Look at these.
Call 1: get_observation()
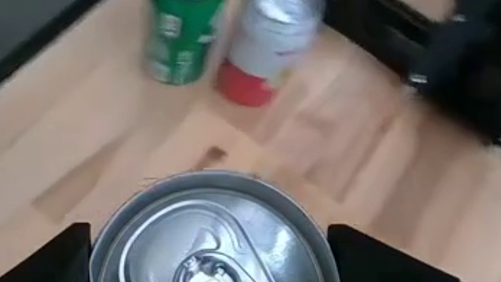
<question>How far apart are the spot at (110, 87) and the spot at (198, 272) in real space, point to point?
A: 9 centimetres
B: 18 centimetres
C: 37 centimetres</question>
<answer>C</answer>
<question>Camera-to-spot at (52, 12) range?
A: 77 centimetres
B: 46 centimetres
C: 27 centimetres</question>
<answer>B</answer>
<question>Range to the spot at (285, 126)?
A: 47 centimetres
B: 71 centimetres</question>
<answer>A</answer>
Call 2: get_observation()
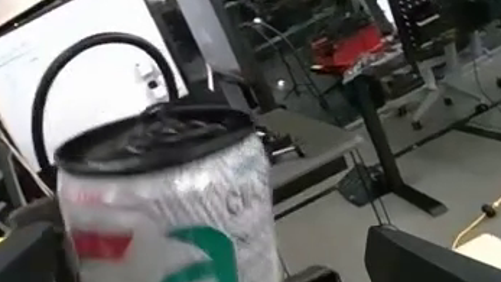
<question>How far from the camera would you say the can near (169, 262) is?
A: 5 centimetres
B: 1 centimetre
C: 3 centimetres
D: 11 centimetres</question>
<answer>D</answer>
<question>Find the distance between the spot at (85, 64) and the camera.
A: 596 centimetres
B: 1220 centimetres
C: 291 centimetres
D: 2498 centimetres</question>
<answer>C</answer>
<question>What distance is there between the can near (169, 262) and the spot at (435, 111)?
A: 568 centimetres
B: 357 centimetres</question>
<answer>B</answer>
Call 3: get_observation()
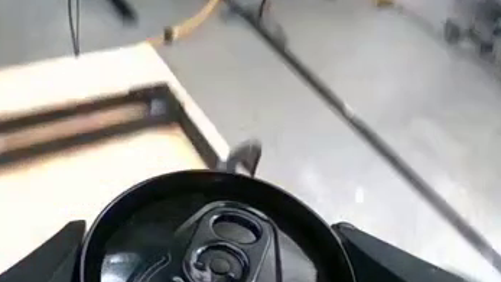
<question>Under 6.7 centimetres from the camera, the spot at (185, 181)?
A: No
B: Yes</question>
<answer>A</answer>
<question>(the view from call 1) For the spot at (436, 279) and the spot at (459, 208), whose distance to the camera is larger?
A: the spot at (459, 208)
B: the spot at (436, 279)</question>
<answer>A</answer>
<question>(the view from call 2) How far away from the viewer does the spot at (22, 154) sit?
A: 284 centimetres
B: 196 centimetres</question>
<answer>A</answer>
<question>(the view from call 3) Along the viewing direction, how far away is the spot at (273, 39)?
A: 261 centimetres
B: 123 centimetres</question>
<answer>A</answer>
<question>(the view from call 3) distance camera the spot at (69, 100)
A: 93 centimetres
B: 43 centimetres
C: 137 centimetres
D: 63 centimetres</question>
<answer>D</answer>
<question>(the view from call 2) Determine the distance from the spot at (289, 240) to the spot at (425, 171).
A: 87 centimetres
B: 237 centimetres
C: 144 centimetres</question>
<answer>A</answer>
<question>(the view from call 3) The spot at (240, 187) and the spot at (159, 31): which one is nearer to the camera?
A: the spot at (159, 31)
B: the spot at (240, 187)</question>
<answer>B</answer>
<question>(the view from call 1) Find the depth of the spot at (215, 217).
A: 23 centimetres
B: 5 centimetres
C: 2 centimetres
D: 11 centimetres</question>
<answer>D</answer>
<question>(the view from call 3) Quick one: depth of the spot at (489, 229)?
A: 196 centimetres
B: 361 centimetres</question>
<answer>A</answer>
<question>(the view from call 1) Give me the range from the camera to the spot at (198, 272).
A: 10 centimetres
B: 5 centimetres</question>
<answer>A</answer>
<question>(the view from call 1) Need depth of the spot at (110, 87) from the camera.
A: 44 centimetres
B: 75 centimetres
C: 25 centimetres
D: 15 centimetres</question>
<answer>A</answer>
